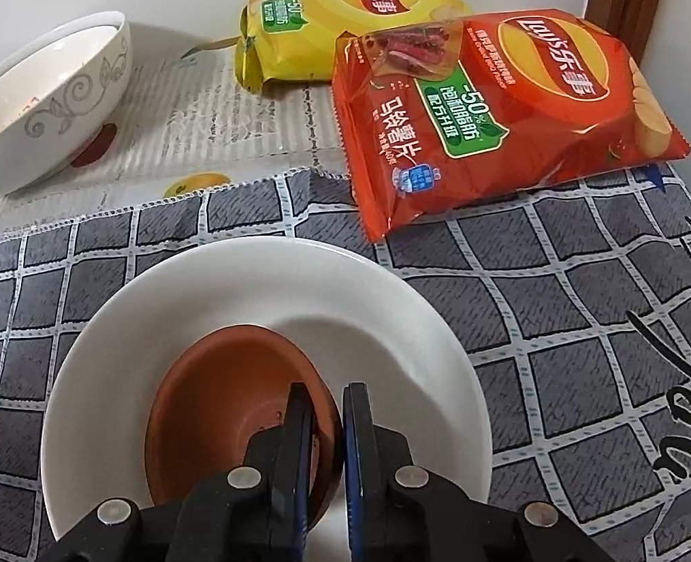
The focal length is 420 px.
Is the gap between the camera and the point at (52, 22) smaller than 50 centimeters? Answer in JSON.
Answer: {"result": true}
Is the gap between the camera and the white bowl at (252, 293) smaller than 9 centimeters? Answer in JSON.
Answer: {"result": false}
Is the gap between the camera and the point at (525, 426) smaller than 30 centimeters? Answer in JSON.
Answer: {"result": true}
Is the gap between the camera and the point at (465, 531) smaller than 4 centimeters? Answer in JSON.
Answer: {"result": false}
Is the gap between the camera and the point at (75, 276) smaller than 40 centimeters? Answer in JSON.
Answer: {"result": true}
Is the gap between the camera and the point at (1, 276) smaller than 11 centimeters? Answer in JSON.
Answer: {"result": false}
